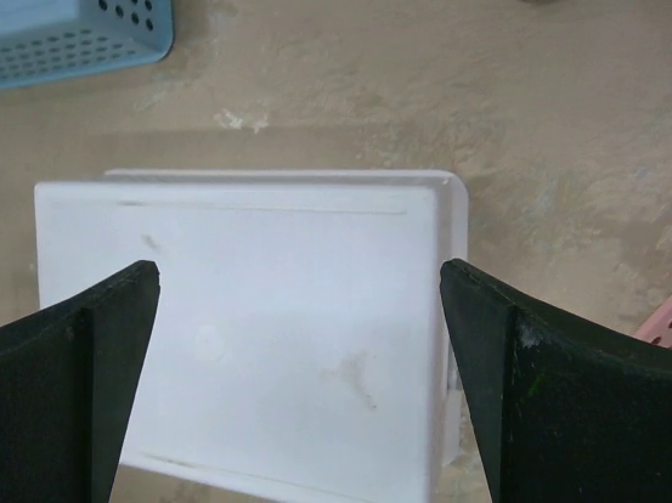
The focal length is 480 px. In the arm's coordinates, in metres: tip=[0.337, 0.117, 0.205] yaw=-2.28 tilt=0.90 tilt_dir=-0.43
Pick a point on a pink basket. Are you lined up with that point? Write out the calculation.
Pink basket: pixel (662, 329)
Going straight down, the gripper lands at: (367, 239)
Gap right in the image: about 0.163 m
Gap up in the image: about -0.058 m
Image right, in the arm's axes = (cos(yaw), sin(yaw)) = (cos(-2.28), sin(-2.28)) = (-0.651, -0.759)
Image up, in the arm's axes = (-sin(yaw), cos(yaw)) = (0.759, -0.651)
Move = gap right * image right + gap up * image up = 0.163 * (-0.651, -0.759) + (-0.058) * (0.759, -0.651) = (-0.150, -0.086) m
Target = tip + move = (0.337, 0.117) + (-0.150, -0.086) = (0.187, 0.031) m
Distance to move = sqrt((-0.150)^2 + (-0.086)^2) = 0.173 m
Lined up (within 0.02 m)? 0.173 >= 0.02, so no
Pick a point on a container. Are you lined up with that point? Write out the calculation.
Container: pixel (298, 380)
Going straight down, the gripper lands at: (367, 239)
Gap right in the image: about -0.040 m
Gap up in the image: about -0.082 m
Image right, in the arm's axes = (cos(yaw), sin(yaw)) = (cos(-2.28), sin(-2.28)) = (-0.651, -0.759)
Image up, in the arm's axes = (-sin(yaw), cos(yaw)) = (0.759, -0.651)
Move = gap right * image right + gap up * image up = -0.040 * (-0.651, -0.759) + (-0.082) * (0.759, -0.651) = (-0.036, 0.084) m
Target = tip + move = (0.337, 0.117) + (-0.036, 0.084) = (0.301, 0.201) m
Distance to move = sqrt((-0.036)^2 + 0.084^2) = 0.091 m
Lined up (within 0.02 m)? 0.091 >= 0.02, so no
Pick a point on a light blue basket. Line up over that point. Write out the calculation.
Light blue basket: pixel (20, 1)
Going straight down, the gripper lands at: (367, 239)
Gap right in the image: about -0.231 m
Gap up in the image: about 0.152 m
Image right, in the arm's axes = (cos(yaw), sin(yaw)) = (cos(-2.28), sin(-2.28)) = (-0.651, -0.759)
Image up, in the arm's axes = (-sin(yaw), cos(yaw)) = (0.759, -0.651)
Move = gap right * image right + gap up * image up = -0.231 * (-0.651, -0.759) + 0.152 * (0.759, -0.651) = (0.266, 0.076) m
Target = tip + move = (0.337, 0.117) + (0.266, 0.076) = (0.603, 0.193) m
Distance to move = sqrt(0.266^2 + 0.076^2) = 0.277 m
Lined up to begin with (within 0.02 m)? 0.277 >= 0.02, so no
